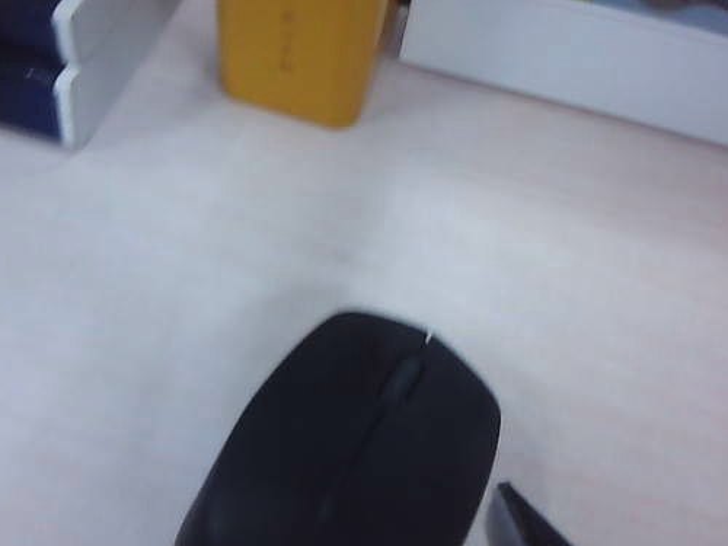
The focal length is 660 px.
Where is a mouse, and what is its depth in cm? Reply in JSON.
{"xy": [350, 466], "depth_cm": 15.7}
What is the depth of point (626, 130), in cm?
26.8
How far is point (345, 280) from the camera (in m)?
0.22
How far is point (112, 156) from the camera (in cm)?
24.4
